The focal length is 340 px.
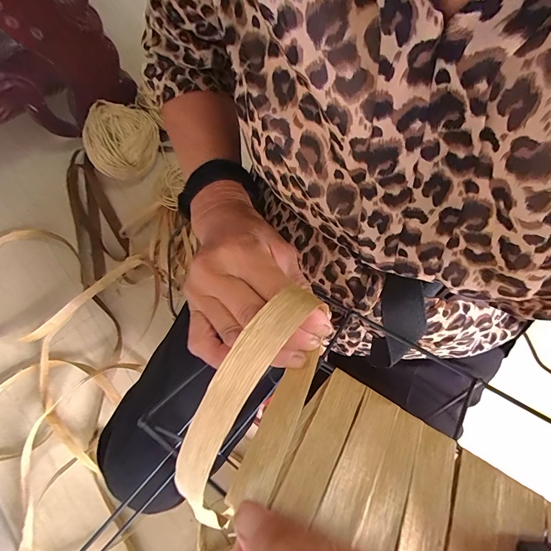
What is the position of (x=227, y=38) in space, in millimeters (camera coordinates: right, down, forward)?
(-28, -140, 198)

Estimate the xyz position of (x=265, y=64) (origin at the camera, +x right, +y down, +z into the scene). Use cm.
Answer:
(-0.5, -12.1, 19.2)

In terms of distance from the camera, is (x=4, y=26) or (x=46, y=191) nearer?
(x=4, y=26)

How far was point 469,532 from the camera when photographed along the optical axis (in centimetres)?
17.9

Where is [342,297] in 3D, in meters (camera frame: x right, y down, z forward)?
(0.058, 0.018, 0.292)

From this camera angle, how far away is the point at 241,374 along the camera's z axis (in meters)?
0.176

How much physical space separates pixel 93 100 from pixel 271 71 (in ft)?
2.694

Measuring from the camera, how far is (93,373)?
742 mm

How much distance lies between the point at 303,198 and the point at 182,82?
19.1 centimetres

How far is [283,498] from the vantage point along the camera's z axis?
191mm

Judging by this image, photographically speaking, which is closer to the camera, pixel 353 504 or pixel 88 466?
pixel 353 504

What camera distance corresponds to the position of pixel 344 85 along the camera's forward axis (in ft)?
0.496

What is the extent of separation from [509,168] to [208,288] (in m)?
0.177

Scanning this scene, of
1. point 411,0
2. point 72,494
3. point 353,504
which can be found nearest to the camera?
point 411,0

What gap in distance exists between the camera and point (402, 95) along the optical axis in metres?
0.144

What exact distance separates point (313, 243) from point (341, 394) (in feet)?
0.401

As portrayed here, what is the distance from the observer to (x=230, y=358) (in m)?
0.180

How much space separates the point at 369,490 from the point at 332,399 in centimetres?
5.1

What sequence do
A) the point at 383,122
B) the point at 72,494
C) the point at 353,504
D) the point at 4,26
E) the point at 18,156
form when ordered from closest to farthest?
the point at 383,122 → the point at 353,504 → the point at 4,26 → the point at 72,494 → the point at 18,156

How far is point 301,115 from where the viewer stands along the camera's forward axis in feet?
0.636

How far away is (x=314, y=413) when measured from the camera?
22.0 cm

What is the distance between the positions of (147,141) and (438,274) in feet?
2.641

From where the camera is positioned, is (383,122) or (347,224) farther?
(347,224)
